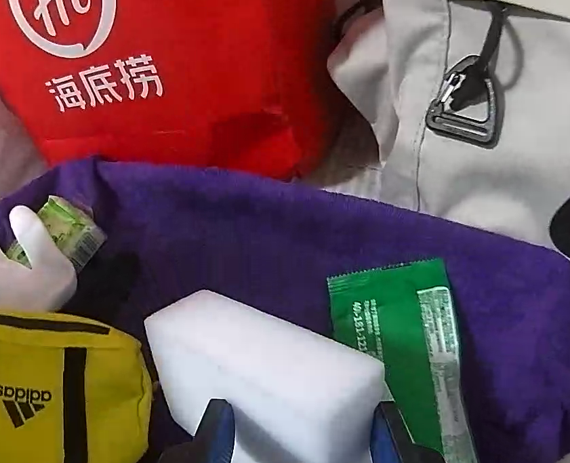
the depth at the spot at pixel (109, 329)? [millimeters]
167

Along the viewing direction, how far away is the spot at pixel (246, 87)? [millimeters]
206

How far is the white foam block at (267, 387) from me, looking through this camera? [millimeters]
102

